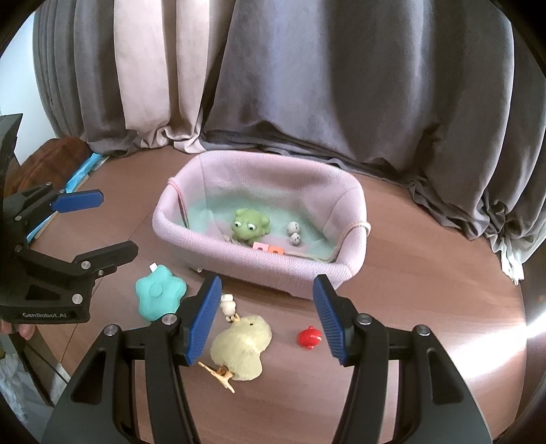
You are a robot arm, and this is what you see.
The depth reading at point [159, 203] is 21.9 cm.
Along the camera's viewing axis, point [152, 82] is 33.0 cm out.
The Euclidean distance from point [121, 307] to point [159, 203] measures 17.5 cm.
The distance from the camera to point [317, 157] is 47.5 cm.
